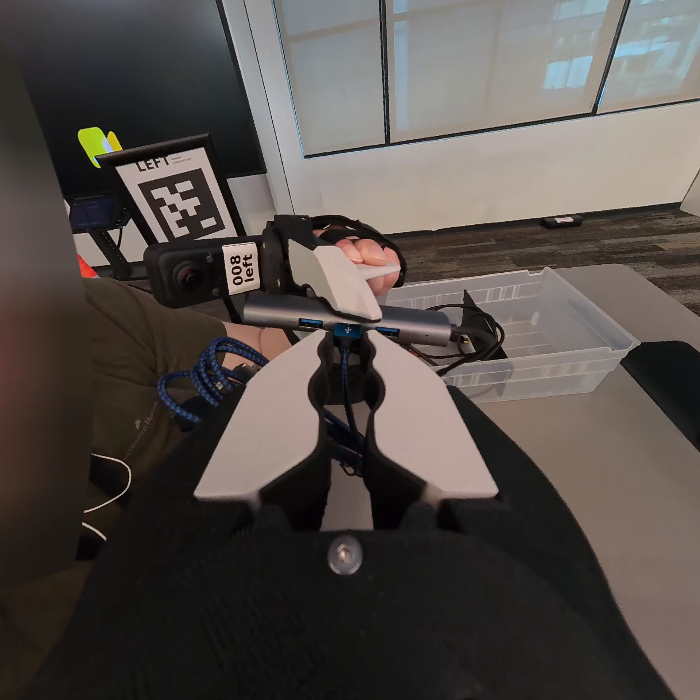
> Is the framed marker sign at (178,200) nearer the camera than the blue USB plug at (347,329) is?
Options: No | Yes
No
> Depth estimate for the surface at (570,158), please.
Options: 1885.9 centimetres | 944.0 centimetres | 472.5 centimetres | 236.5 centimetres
236.5 centimetres
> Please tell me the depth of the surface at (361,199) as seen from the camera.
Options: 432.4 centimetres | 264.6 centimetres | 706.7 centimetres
264.6 centimetres
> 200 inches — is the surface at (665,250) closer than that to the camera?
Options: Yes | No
Yes
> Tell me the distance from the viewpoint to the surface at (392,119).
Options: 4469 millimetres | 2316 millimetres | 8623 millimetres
2316 millimetres
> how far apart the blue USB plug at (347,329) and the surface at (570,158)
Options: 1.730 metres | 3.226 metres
3.226 metres
